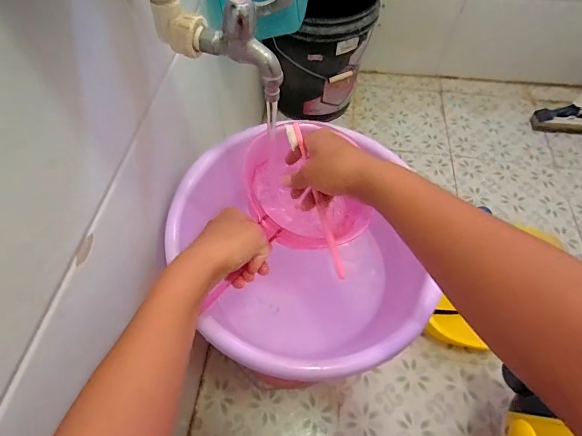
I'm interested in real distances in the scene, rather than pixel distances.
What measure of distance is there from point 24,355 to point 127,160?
0.649ft

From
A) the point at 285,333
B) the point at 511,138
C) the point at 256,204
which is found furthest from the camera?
the point at 511,138

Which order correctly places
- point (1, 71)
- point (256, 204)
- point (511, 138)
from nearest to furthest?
point (1, 71), point (256, 204), point (511, 138)

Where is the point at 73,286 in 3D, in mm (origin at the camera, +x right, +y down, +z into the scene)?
(-187, 58, 311)

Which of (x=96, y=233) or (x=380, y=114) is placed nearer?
(x=96, y=233)

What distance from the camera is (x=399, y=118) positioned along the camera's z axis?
1.268m

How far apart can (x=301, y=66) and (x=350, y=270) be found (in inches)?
26.33

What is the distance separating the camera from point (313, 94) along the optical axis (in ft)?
3.736

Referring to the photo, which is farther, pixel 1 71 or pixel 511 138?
pixel 511 138

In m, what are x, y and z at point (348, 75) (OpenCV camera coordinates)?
(0.167, -0.421, 1.085)

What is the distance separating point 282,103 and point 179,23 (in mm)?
878

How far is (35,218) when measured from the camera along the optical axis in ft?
0.822

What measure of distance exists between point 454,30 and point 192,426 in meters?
1.384

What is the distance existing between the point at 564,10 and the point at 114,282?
164.5 cm

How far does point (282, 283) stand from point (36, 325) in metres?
0.367

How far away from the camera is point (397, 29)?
4.130 ft

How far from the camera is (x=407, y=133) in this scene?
122.2cm

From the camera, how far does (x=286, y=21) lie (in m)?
0.614

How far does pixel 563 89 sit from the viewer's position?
1350 millimetres

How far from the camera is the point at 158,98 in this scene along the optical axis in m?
0.427

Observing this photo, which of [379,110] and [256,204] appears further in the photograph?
[379,110]

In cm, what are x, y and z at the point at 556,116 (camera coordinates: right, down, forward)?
(86.4, -33.7, 126.4)

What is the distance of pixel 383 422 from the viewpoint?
79.2 cm
